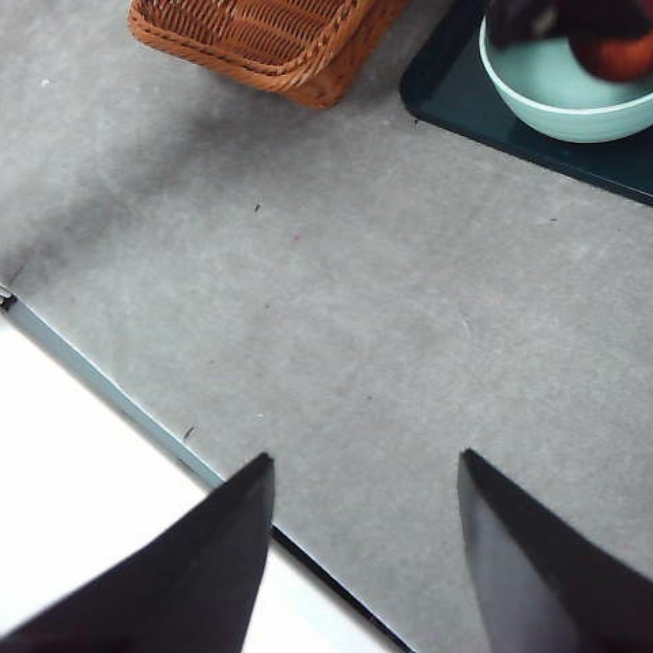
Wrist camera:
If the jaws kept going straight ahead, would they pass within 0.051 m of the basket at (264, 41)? No.
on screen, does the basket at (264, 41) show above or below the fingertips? In the picture, the basket at (264, 41) is above the fingertips.
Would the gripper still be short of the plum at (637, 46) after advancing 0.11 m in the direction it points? Yes.
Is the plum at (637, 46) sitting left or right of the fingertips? Right, I think.
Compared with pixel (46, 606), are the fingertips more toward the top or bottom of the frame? The fingertips are closer to the top edge than pixel (46, 606).
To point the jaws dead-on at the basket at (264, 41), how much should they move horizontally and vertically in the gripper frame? Move the gripper 0.074 m to the left and 0.103 m up.
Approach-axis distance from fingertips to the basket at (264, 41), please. About 0.407 m, forward only.
